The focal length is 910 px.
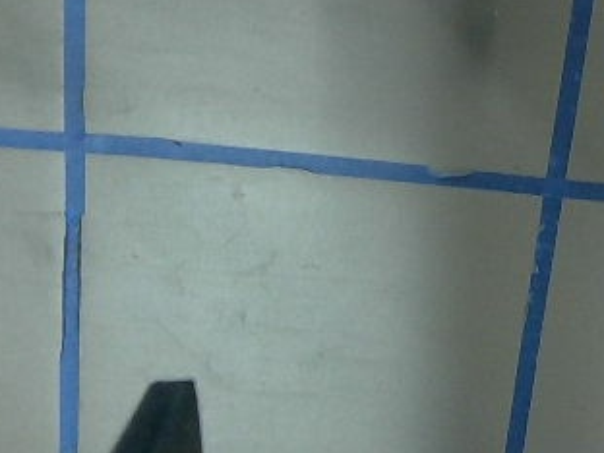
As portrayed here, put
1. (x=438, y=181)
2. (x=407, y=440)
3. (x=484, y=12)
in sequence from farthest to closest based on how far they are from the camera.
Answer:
(x=407, y=440) > (x=438, y=181) > (x=484, y=12)

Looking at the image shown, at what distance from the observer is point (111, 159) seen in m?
0.458

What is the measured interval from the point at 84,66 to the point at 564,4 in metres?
0.231

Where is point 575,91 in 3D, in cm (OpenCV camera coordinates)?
(13.2, -6.5, 42.4)

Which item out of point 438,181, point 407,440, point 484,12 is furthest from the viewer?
point 407,440

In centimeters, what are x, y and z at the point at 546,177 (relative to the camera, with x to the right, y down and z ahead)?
(12.1, -2.4, 43.8)

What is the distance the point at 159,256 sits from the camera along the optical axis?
470mm

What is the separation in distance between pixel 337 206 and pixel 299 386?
0.331 ft

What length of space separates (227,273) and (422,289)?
0.100m

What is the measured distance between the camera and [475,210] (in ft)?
1.465

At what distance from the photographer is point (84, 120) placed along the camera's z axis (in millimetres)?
453

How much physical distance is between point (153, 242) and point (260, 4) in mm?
131

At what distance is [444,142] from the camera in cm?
43.8

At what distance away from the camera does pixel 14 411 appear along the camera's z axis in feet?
1.656

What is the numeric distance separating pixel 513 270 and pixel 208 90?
6.95 inches

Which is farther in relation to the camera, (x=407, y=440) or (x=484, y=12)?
(x=407, y=440)

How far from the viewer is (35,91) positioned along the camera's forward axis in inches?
17.76

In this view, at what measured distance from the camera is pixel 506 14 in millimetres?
416

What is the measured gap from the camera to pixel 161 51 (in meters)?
0.439

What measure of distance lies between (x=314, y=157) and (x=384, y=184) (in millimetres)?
37

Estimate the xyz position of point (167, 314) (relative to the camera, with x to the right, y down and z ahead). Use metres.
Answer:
(-0.068, 0.045, 0.479)

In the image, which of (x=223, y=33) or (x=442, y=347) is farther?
(x=442, y=347)

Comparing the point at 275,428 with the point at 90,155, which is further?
the point at 275,428
